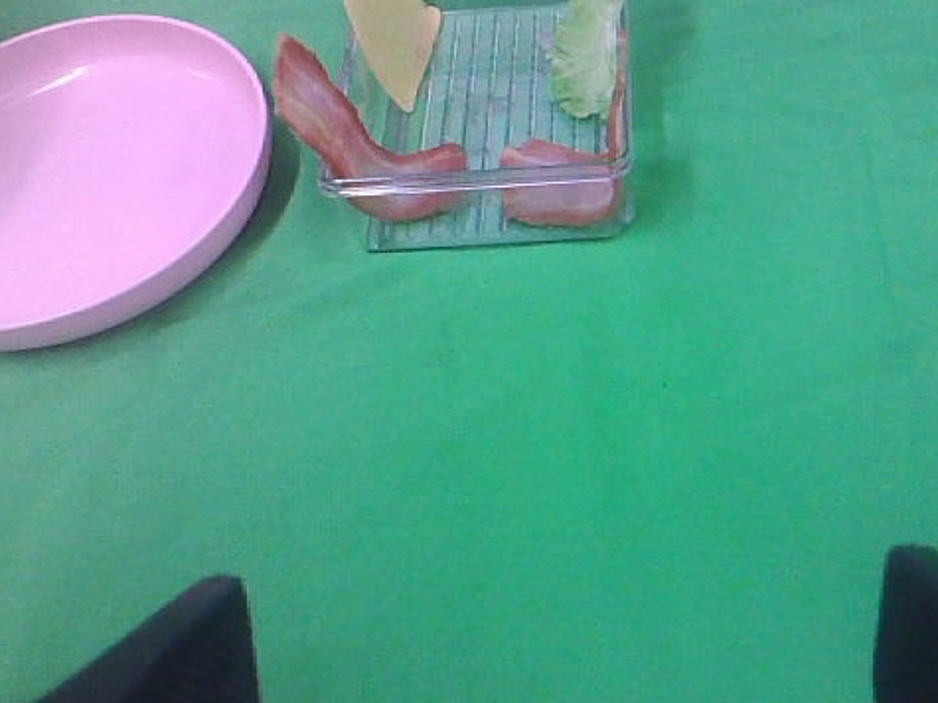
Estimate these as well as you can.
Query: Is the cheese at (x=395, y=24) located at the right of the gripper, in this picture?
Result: No
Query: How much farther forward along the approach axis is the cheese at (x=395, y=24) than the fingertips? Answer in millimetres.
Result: 427 mm
